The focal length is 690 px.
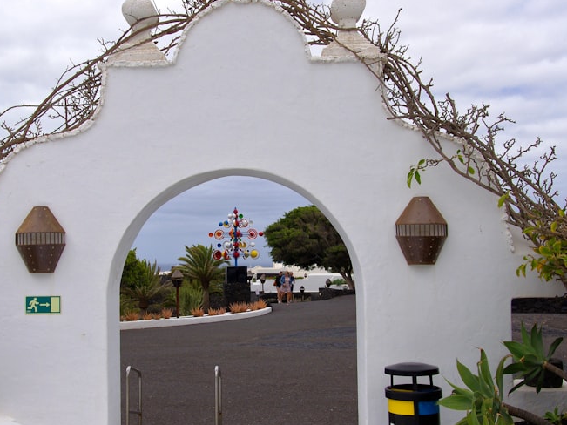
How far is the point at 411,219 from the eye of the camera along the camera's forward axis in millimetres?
6175

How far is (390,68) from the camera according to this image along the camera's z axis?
649cm

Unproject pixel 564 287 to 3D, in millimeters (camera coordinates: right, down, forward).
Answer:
(2451, 660, 6155)

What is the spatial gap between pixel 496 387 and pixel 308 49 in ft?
11.2

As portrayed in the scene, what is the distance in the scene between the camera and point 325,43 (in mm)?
6766

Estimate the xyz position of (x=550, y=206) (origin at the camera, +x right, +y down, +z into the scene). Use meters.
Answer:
(2.25, -0.05, 5.94)

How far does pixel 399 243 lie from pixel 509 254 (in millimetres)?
1024

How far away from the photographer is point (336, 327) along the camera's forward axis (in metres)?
18.0

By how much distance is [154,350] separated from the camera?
1444cm

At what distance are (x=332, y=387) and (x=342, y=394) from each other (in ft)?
1.52

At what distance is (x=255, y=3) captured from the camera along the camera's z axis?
6445 mm

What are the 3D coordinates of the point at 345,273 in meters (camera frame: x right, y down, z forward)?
(3.16, 3.11, 35.55)

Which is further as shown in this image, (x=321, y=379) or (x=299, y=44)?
(x=321, y=379)

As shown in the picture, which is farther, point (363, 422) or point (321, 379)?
point (321, 379)

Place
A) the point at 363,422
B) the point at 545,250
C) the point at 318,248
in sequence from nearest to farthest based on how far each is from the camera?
the point at 545,250 → the point at 363,422 → the point at 318,248

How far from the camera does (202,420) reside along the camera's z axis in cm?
869

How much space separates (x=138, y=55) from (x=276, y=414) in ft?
16.0

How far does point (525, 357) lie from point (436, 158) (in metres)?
1.89

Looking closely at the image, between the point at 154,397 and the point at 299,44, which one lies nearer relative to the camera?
the point at 299,44

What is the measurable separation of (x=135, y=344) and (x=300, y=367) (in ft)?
15.3

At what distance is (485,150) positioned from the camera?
616 cm

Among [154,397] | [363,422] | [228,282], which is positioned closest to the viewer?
[363,422]

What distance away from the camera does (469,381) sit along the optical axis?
5.43 metres
